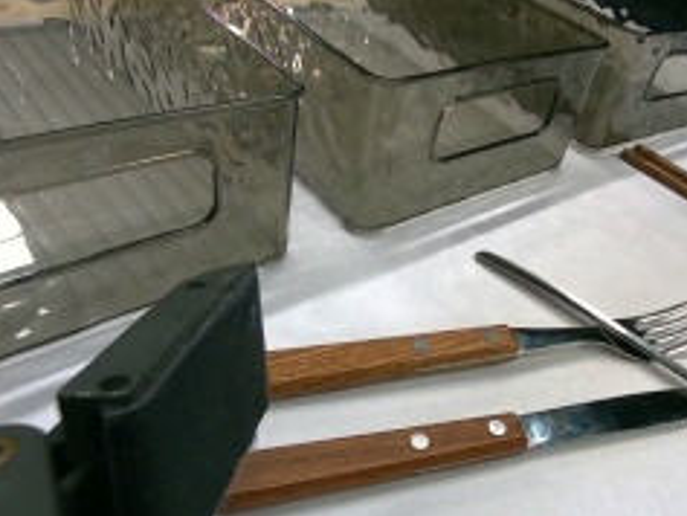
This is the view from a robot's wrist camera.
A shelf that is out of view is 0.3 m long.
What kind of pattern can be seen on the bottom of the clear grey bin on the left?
Parallel lines or ridges
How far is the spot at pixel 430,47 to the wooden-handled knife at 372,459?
About 32.4 cm
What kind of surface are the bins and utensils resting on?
They are resting on a flat, white surface.
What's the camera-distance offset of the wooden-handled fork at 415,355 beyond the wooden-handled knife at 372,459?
About 3.0 cm
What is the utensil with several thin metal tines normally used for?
It is normally used for picking up or holding pieces of food.
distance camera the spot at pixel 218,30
About 25.7 cm
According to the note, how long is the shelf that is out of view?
0.3 m
